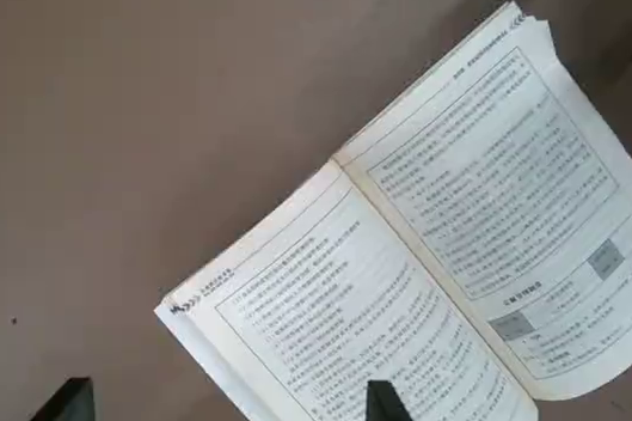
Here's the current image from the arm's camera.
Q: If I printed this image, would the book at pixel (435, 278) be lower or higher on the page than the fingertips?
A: higher
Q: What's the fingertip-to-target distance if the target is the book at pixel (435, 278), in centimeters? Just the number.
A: 21.4
